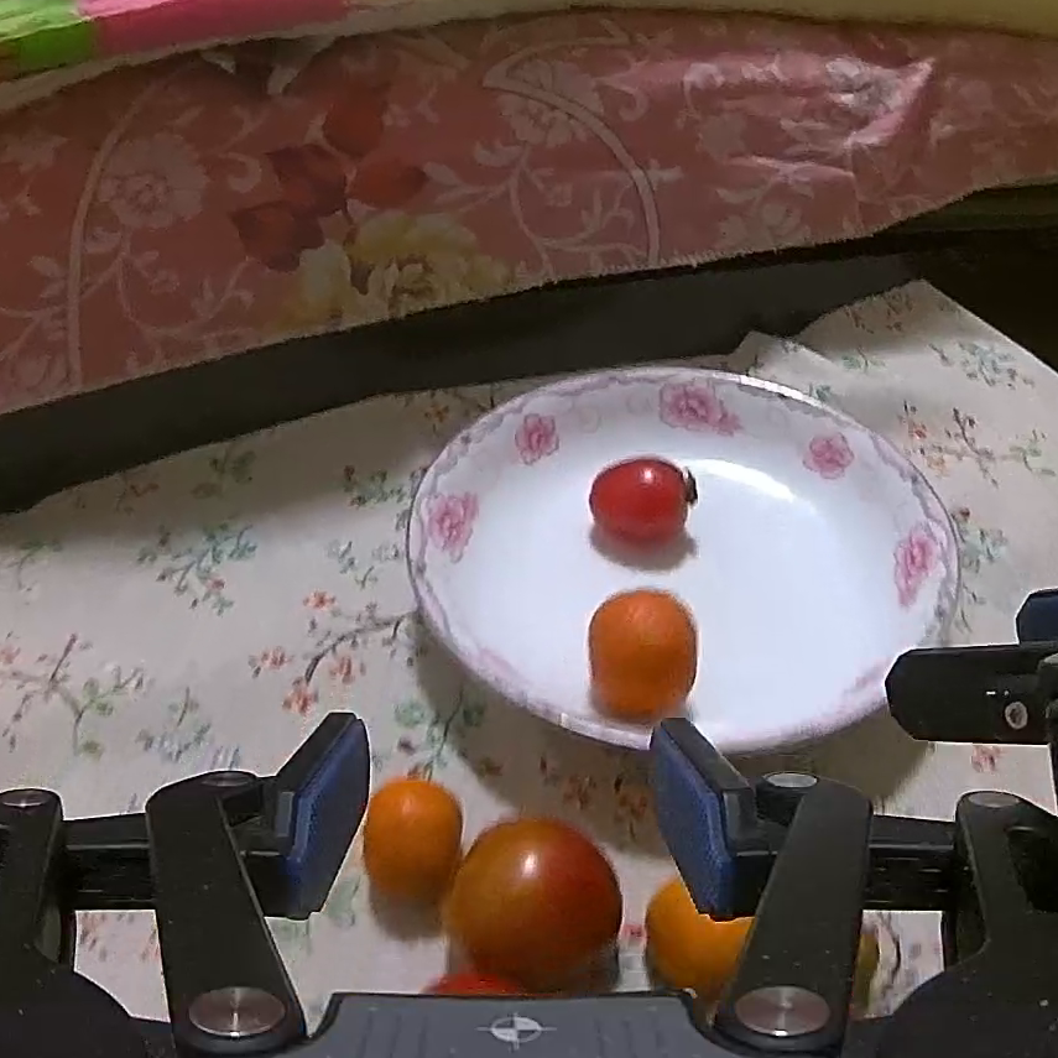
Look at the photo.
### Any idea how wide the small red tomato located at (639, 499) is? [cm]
about 3.5 cm

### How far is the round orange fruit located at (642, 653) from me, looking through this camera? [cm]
about 25.2 cm

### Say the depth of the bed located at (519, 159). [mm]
about 363 mm

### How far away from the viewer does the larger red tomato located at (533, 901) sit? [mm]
about 199 mm

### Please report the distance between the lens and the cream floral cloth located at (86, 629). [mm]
about 311 mm

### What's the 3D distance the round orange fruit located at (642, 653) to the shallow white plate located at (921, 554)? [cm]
about 11.3 cm

